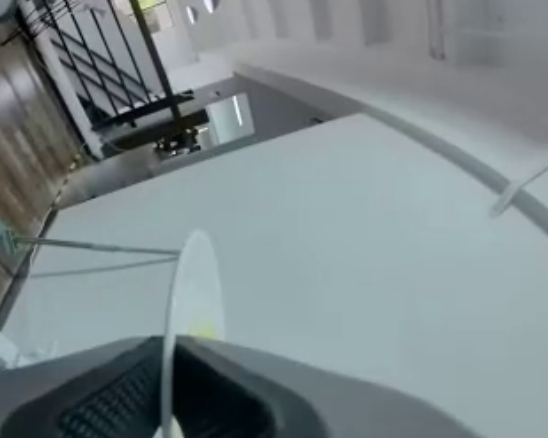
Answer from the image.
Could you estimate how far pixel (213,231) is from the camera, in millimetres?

around 1019 millimetres

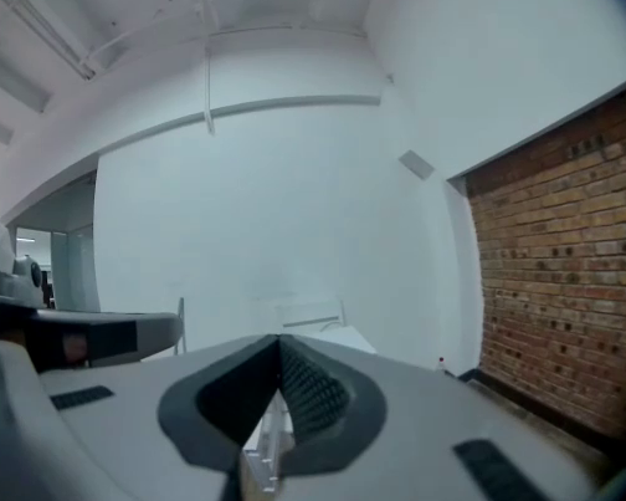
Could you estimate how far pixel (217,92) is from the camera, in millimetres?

around 921 millimetres

